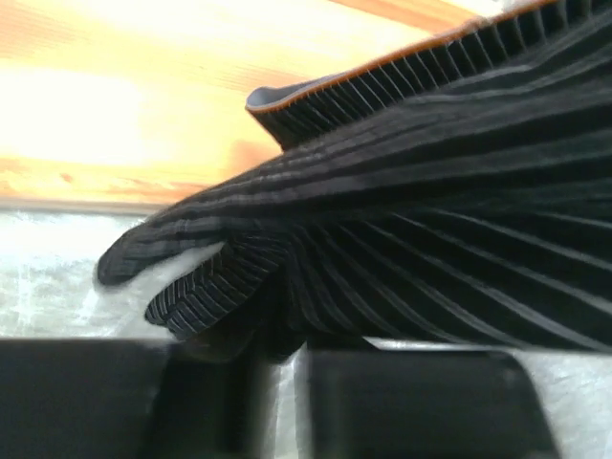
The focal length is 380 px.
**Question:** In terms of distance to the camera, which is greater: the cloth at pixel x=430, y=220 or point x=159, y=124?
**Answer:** point x=159, y=124

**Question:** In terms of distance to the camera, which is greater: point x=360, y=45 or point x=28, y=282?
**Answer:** point x=360, y=45

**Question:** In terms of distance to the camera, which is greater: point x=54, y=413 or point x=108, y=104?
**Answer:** point x=108, y=104

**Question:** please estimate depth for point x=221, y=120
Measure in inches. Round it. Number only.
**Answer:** 12

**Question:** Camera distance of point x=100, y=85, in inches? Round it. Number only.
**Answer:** 11

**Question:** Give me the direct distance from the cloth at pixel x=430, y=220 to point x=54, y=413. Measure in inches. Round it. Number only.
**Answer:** 3

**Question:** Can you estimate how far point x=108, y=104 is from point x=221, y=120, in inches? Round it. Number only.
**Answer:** 3

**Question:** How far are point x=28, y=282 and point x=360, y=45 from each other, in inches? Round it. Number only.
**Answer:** 14

